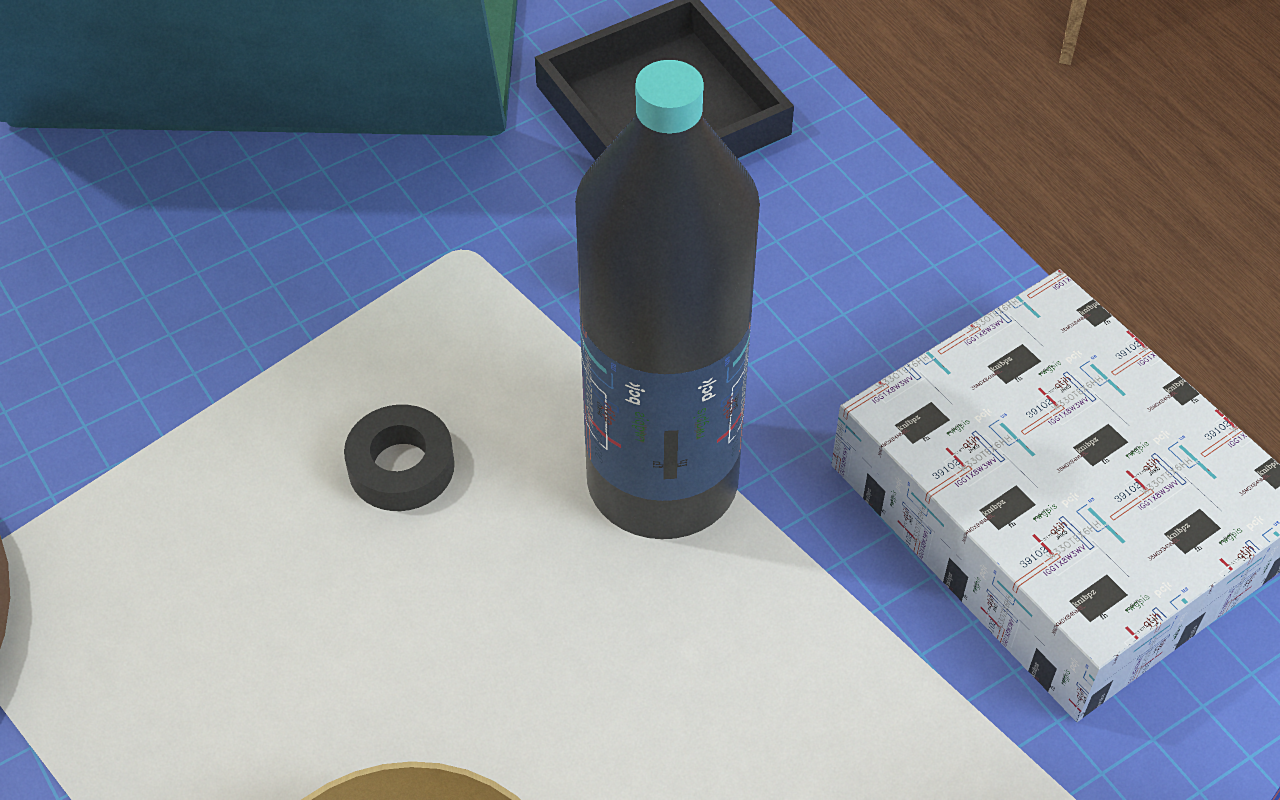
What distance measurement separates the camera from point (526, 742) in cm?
98.6

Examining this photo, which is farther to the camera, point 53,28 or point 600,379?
point 53,28

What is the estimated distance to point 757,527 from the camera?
1.064 metres

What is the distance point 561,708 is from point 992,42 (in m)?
1.462

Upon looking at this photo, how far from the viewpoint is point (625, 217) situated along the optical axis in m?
0.865

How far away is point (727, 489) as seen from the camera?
105.2 cm

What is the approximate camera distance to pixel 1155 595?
970mm

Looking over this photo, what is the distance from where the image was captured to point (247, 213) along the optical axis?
1.205 metres

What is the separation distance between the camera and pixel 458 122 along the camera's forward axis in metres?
1.226

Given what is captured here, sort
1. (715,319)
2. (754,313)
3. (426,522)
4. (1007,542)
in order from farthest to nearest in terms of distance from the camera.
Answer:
(754,313)
(426,522)
(1007,542)
(715,319)

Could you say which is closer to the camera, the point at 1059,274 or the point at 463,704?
the point at 463,704

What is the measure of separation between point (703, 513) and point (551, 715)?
0.468 feet

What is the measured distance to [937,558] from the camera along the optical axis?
1035 mm

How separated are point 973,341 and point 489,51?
33.5 cm

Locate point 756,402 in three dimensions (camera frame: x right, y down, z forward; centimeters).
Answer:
(6.9, 0.1, 111.7)

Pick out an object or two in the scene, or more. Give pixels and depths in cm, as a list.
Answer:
- bottle (665,312): 89.4 cm
- tray (664,31): 129.1 cm

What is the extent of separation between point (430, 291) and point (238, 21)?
7.77 inches

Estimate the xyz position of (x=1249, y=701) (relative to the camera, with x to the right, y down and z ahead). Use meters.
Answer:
(0.324, 0.160, 1.001)
